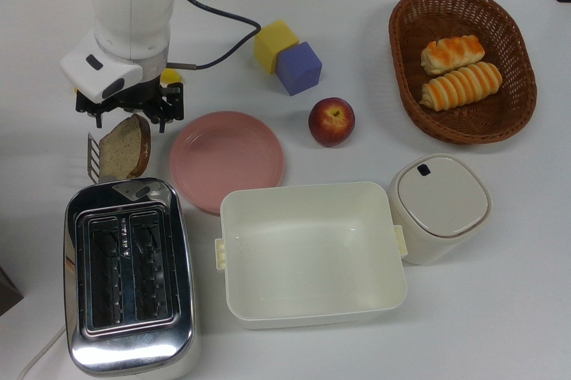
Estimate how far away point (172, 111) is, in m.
0.782
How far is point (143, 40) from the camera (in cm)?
58.7
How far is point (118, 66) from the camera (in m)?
0.613
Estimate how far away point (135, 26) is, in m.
0.558
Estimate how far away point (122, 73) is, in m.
0.613
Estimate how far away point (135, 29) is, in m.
0.563
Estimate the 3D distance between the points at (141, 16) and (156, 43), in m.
0.058
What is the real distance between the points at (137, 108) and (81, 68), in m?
0.152
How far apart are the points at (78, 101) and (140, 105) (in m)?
0.085
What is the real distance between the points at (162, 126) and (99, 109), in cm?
9.7
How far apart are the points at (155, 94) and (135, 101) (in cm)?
3.9
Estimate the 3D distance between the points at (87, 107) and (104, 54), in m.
0.166
